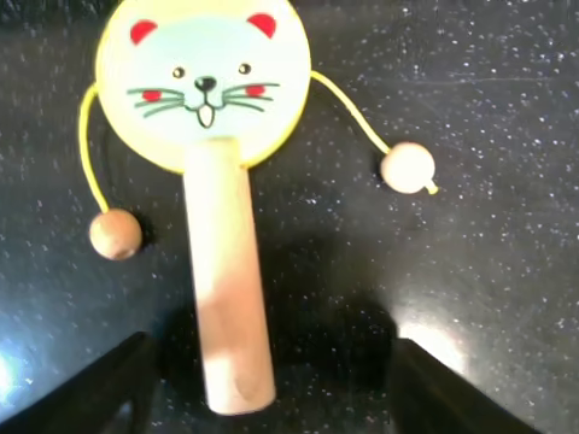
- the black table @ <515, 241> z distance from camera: 3.8 inches
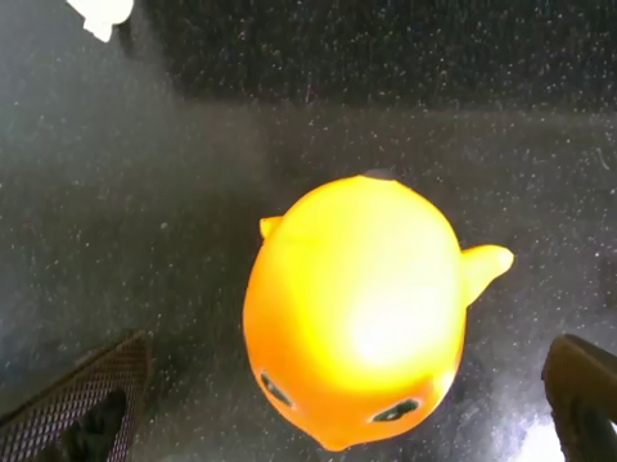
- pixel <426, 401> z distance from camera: 3.8 inches
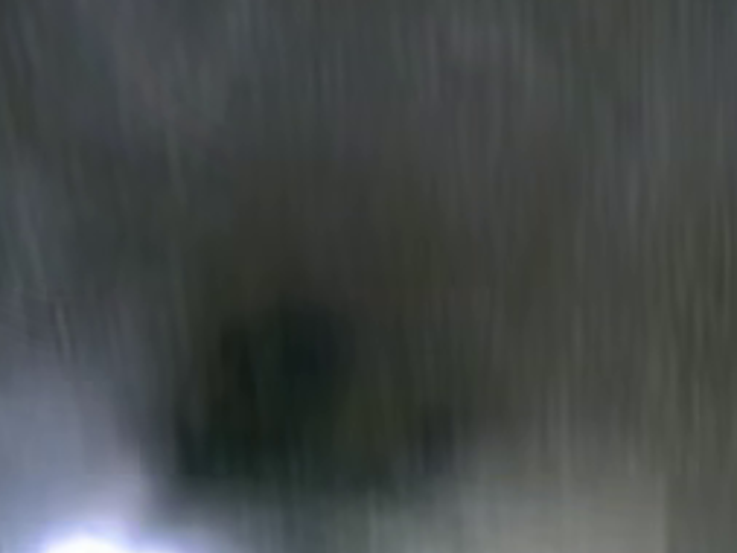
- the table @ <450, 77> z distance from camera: 8.9 inches
